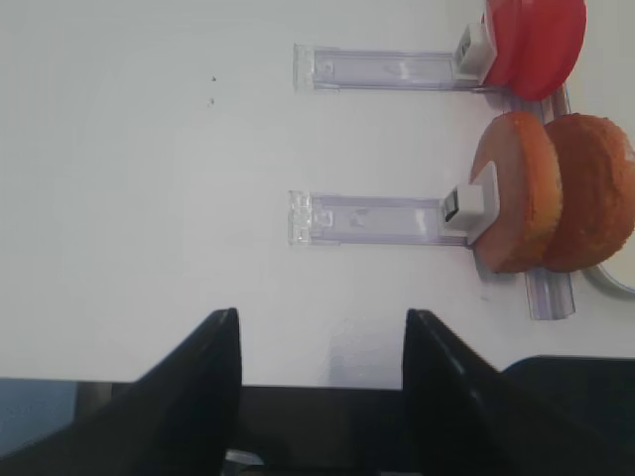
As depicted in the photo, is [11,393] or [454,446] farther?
[11,393]

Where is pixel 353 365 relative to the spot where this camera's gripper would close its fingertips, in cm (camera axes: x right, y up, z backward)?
(2.1, -6.8, -19.1)

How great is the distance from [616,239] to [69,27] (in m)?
0.42

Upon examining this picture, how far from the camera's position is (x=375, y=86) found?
0.39 metres

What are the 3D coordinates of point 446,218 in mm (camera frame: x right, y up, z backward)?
(86, -2, -325)

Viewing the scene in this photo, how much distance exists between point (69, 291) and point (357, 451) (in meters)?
0.21

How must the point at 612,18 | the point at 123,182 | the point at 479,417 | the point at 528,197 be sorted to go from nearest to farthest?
the point at 479,417, the point at 528,197, the point at 123,182, the point at 612,18

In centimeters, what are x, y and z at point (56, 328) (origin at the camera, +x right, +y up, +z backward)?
(-16.9, -7.3, -31.5)

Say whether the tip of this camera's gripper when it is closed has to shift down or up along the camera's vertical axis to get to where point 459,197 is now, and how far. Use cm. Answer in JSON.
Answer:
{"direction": "up", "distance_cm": 3.9}

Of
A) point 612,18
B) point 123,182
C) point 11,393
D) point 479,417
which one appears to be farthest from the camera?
point 612,18

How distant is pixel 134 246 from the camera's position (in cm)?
33.6

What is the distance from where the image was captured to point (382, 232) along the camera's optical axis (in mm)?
342

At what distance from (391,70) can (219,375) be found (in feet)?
1.11

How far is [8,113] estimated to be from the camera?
14.52 inches

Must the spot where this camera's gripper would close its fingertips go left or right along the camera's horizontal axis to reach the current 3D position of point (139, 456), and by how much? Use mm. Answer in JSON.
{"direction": "left", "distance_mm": 23}

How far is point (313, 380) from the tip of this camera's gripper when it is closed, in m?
0.20

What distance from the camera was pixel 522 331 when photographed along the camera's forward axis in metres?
0.32

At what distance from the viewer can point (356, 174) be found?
0.36m

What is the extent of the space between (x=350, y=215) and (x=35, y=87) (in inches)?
10.31

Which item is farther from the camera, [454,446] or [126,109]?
[126,109]

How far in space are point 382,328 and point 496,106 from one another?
19.8 centimetres

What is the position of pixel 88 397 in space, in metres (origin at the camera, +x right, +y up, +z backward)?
(-0.143, -0.113, -0.305)

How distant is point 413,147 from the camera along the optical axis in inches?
14.48

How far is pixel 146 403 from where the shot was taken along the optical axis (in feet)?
0.25

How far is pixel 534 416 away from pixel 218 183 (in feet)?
1.00

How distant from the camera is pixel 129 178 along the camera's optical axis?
0.35 metres

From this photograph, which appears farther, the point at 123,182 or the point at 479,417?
the point at 123,182
